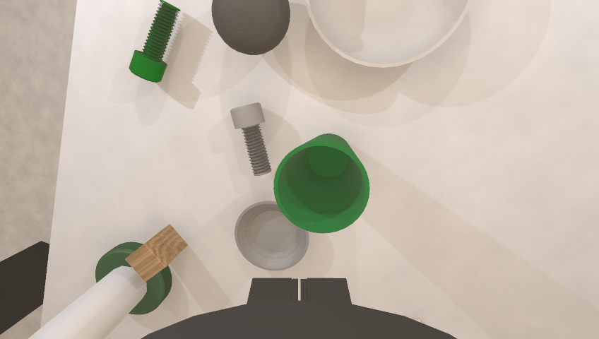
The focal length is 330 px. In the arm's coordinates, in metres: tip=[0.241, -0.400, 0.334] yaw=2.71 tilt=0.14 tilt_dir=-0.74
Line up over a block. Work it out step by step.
Block: at (157, 253)
Spot straight below the gripper: (331, 152)
Gap right in the image ~ -0.177 m
Gap up in the image ~ -0.104 m
Image right, in the arm's axes = (cos(yaw), sin(yaw)) = (cos(2.71), sin(2.71)) = (-0.908, 0.418)
Image up, in the arm's axes = (-sin(yaw), cos(yaw)) = (-0.418, -0.908)
Move = gap right * image right + gap up * image up = -0.177 * (-0.908, 0.418) + (-0.104) * (-0.418, -0.908) = (0.204, 0.020) m
New position = tip + move = (0.241, -0.400) + (0.204, 0.020) = (0.445, -0.380) m
Distance to move = sqrt(0.204**2 + 0.020**2) = 0.205 m
Lined up to begin with (within 0.02 m)? 0.205 >= 0.02, so no
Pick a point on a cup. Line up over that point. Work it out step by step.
Cup: at (321, 185)
Spot straight below the gripper: (331, 152)
Gap right in the image ~ -0.007 m
Gap up in the image ~ -0.028 m
Image right, in the arm's axes = (cos(yaw), sin(yaw)) = (cos(2.71), sin(2.71)) = (-0.908, 0.418)
Image up, in the arm's axes = (-sin(yaw), cos(yaw)) = (-0.418, -0.908)
Move = gap right * image right + gap up * image up = -0.007 * (-0.908, 0.418) + (-0.028) * (-0.418, -0.908) = (0.018, 0.022) m
New position = tip + move = (0.241, -0.400) + (0.018, 0.022) = (0.259, -0.378) m
Distance to move = sqrt(0.018**2 + 0.022**2) = 0.028 m
Lined up to begin with (within 0.02 m)? 0.028 >= 0.02, so no
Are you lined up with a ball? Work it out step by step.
Ball: at (251, 23)
Spot straight below the gripper: (331, 152)
Gap right in the image ~ -0.063 m
Gap up in the image ~ 0.113 m
Image right, in the arm's axes = (cos(yaw), sin(yaw)) = (cos(2.71), sin(2.71)) = (-0.908, 0.418)
Image up, in the arm's axes = (-sin(yaw), cos(yaw)) = (-0.418, -0.908)
Move = gap right * image right + gap up * image up = -0.063 * (-0.908, 0.418) + 0.113 * (-0.418, -0.908) = (0.010, -0.129) m
New position = tip + move = (0.241, -0.400) + (0.010, -0.129) = (0.251, -0.529) m
Distance to move = sqrt(0.010**2 + (-0.129)**2) = 0.129 m
Lined up (within 0.02 m)? 0.129 >= 0.02, so no
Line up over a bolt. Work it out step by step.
Bolt: at (253, 136)
Spot straight below the gripper: (331, 152)
Gap right in the image ~ -0.076 m
Gap up in the image ~ 0.018 m
Image right, in the arm's axes = (cos(yaw), sin(yaw)) = (cos(2.71), sin(2.71)) = (-0.908, 0.418)
Image up, in the arm's axes = (-sin(yaw), cos(yaw)) = (-0.418, -0.908)
Move = gap right * image right + gap up * image up = -0.076 * (-0.908, 0.418) + 0.018 * (-0.418, -0.908) = (0.061, -0.048) m
New position = tip + move = (0.241, -0.400) + (0.061, -0.048) = (0.302, -0.448) m
Distance to move = sqrt(0.061**2 + (-0.048)**2) = 0.078 m
Lined up to begin with (within 0.02 m)? 0.078 >= 0.02, so no
